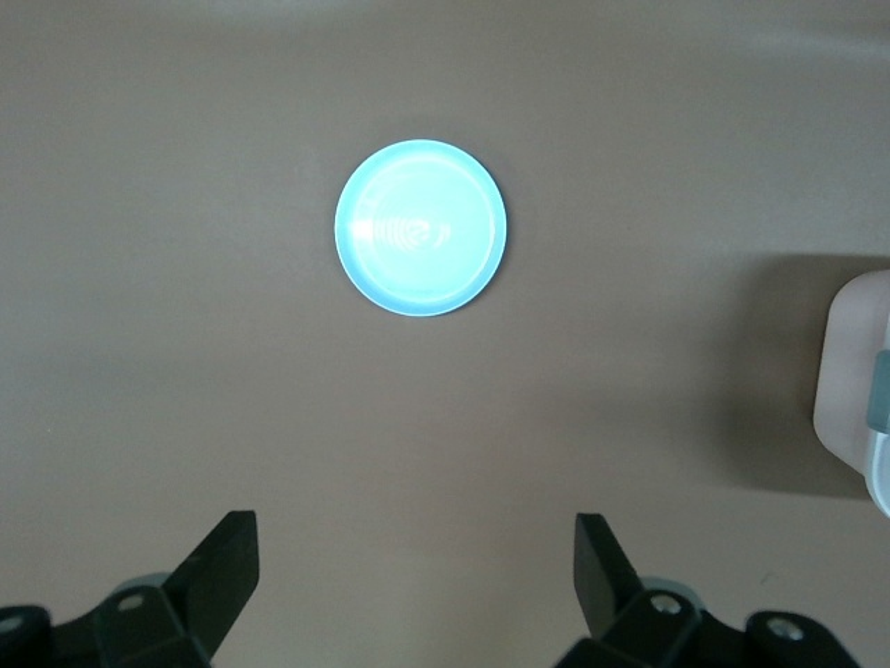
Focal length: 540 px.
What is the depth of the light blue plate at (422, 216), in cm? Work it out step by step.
Actual size ~ 18.4 cm
Edges: (420, 141), (420, 315)
Size in the image = 315 - 141 = 174 px
Distance from the camera = focal length * actual size / size in the image = 540 * 18.4 / 174 = 57.1 cm
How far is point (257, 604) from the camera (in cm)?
67.6
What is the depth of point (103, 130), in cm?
61.7
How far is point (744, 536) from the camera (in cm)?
59.7
